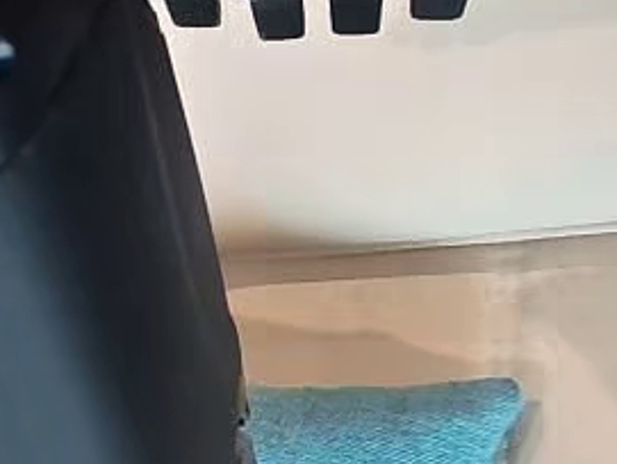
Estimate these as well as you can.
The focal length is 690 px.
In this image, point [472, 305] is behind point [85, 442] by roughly 240 millimeters.
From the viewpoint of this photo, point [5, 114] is 43 millimeters away.
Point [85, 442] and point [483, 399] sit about 250 millimeters from each other.
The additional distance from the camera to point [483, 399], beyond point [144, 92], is 228 millimeters.
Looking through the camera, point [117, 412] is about 56 millimeters away.
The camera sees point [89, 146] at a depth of 49 millimeters.
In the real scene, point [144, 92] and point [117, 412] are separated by 26 millimeters, point to point.
